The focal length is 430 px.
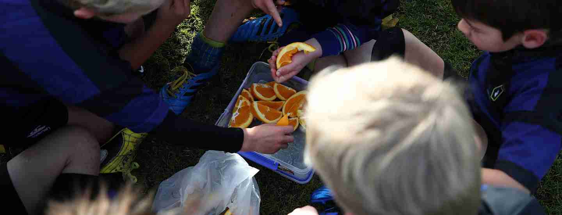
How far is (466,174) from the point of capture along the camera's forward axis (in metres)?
1.05

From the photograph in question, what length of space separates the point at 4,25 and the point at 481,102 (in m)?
1.98

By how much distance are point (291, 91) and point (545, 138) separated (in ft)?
4.69

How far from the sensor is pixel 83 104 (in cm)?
169

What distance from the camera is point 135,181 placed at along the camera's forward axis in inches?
101

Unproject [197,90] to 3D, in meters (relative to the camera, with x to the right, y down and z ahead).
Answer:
(-0.55, -0.11, 2.81)

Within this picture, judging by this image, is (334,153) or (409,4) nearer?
(334,153)

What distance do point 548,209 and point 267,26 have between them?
79.7 inches

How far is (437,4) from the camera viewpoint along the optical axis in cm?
312

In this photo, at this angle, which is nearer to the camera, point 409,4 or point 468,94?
point 468,94

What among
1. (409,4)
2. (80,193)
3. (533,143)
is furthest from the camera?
(409,4)

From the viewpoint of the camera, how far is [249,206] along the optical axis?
235 centimetres

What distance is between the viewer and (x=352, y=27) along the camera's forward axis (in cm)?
244

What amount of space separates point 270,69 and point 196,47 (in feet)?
1.63

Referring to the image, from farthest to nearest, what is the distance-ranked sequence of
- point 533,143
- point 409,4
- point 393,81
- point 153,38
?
point 409,4 > point 153,38 > point 533,143 > point 393,81

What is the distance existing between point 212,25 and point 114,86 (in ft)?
3.51

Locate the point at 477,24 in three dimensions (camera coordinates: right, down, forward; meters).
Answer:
(0.80, -0.34, 1.74)

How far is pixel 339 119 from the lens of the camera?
42.7 inches

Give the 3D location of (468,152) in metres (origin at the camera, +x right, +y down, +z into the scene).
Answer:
(0.46, 0.11, 1.06)

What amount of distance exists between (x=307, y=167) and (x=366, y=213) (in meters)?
1.35

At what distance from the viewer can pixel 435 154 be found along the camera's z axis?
3.33 feet

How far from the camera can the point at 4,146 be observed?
2.37m

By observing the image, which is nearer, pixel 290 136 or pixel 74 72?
pixel 74 72
